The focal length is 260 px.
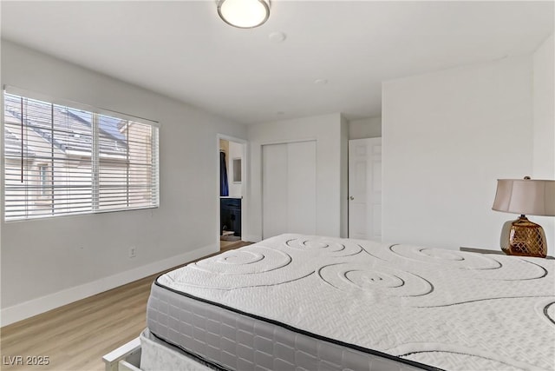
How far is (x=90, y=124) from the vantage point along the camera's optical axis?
2.70 metres

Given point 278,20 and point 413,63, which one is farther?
point 413,63

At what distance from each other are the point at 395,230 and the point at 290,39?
2.32 m

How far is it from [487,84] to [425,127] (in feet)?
2.13

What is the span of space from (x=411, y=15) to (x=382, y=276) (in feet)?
6.03

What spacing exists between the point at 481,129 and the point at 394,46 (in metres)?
1.26

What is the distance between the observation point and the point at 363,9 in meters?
1.79

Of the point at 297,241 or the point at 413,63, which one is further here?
the point at 413,63

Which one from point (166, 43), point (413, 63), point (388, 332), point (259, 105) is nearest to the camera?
point (388, 332)

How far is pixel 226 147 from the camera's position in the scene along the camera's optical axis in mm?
6309

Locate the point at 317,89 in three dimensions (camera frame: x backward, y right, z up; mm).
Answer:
(-3262, 513, 1225)

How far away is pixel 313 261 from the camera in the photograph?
1454 millimetres

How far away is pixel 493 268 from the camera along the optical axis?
4.46ft

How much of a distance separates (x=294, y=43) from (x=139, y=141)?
221 centimetres

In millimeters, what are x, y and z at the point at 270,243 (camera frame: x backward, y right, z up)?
(-1893, -48, -429)

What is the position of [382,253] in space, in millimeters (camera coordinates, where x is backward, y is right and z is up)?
(-1671, 687, -441)

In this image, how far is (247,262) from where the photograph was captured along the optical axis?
56.2 inches

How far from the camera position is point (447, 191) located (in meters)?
2.73

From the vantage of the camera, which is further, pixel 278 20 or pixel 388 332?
pixel 278 20

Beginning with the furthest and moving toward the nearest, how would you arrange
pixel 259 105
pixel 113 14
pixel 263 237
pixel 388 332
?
pixel 263 237 → pixel 259 105 → pixel 113 14 → pixel 388 332

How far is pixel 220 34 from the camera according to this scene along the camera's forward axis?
2059mm

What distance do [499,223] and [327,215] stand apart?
7.68 feet

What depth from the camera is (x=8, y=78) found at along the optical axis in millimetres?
2139
